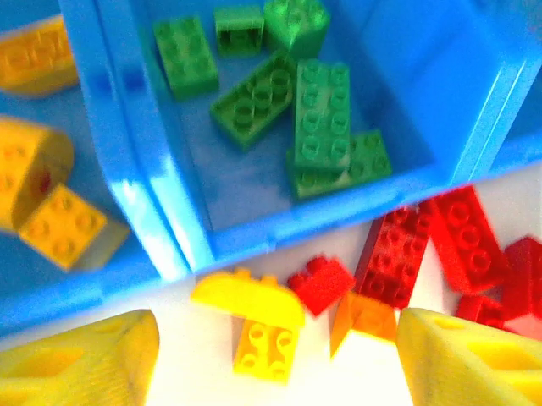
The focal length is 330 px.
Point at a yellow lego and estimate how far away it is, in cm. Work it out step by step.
Position in the image: (66, 230)
Endpoints: (38, 209), (110, 258)
Apparent size = √((110 - 38)² + (258 - 209)²) = 87 px
True size ≈ 4.5 cm
Depth = focal length · true size / apparent size = 330 · 4.5 / 87 = 17.1 cm
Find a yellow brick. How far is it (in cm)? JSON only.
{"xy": [36, 58], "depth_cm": 20.3}
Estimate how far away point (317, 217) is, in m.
0.168
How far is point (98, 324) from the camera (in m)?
0.082
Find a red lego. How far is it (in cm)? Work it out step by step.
Position in the image: (324, 281)
Endpoints: (301, 299), (342, 265)
Apparent size = √((342 - 301)² + (299 - 265)²) = 53 px
True size ≈ 3.0 cm
Depth = focal length · true size / apparent size = 330 · 3.0 / 53 = 18.7 cm
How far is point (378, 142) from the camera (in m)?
0.212
